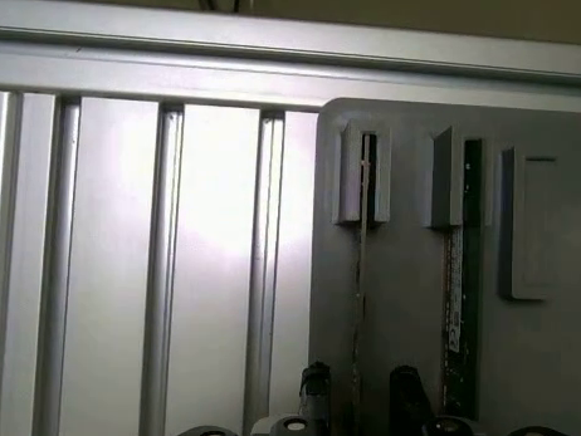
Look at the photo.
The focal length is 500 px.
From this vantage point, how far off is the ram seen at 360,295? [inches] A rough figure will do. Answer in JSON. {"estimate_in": 7}
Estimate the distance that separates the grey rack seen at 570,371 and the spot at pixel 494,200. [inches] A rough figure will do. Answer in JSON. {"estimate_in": 3}
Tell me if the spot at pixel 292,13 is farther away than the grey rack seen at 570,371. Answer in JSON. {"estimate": true}
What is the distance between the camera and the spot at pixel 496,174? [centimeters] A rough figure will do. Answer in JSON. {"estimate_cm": 19}
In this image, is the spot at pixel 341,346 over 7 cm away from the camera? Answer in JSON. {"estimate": true}
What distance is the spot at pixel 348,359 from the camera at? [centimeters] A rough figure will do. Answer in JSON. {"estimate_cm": 18}
